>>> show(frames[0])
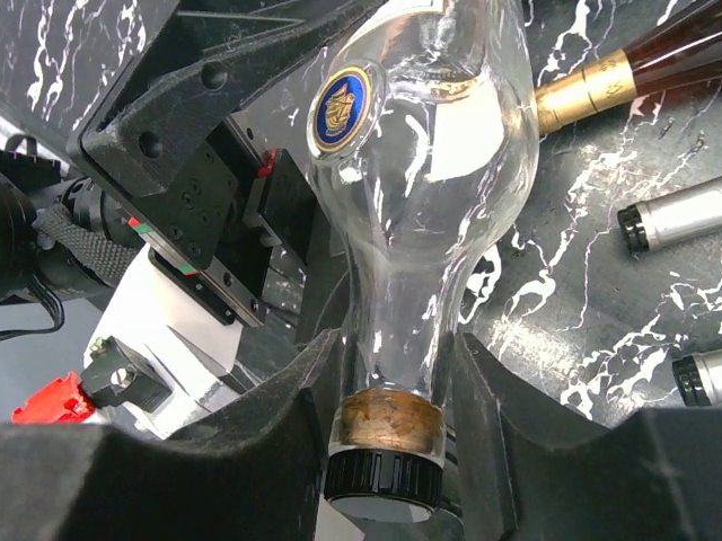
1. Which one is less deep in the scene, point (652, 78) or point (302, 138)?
point (652, 78)
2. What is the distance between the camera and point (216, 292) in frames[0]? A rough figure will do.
8 inches
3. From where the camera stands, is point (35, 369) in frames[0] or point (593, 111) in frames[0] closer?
point (593, 111) in frames[0]
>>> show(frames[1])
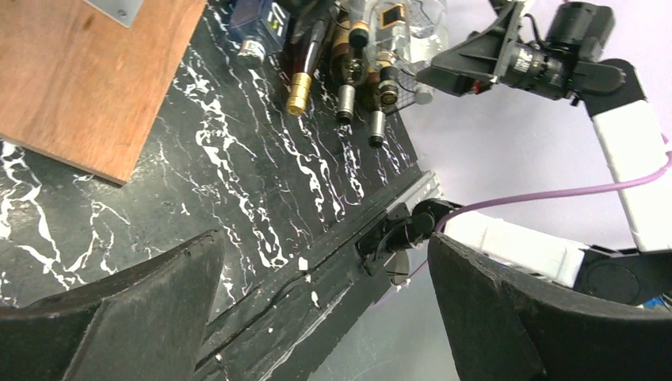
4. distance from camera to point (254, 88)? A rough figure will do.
21 inches
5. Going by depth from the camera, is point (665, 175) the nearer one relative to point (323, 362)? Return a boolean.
true
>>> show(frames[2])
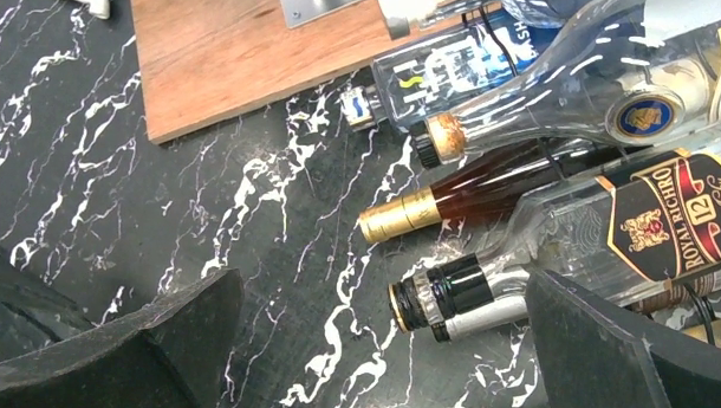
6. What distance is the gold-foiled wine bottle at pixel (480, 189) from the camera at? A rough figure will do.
15 inches
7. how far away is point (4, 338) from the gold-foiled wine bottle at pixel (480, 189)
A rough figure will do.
20 inches
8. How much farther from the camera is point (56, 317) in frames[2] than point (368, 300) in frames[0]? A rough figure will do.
15 inches
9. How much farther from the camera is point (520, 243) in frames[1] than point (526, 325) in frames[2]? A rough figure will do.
4 inches
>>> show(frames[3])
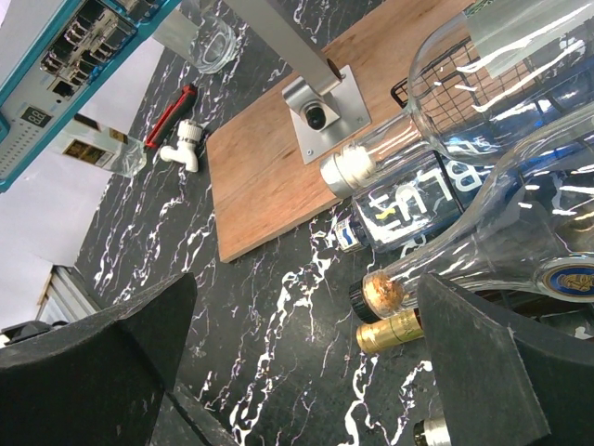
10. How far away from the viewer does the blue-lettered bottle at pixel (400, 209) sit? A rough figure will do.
14 inches
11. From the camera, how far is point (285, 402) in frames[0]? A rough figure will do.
3 inches
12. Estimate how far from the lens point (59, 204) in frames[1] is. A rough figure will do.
13 inches
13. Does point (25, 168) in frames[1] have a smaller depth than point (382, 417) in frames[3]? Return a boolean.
true
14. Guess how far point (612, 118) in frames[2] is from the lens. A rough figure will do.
10 inches
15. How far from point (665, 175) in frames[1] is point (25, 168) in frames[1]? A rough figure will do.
27 inches
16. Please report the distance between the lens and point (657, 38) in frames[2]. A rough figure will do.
10 inches
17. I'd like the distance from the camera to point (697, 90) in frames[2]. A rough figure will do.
10 inches
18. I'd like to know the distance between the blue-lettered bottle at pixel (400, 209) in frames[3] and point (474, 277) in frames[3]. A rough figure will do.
5 inches
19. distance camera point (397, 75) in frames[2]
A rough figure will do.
16 inches
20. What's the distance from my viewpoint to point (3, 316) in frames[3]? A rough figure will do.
34 inches
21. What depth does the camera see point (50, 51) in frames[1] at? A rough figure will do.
13 inches
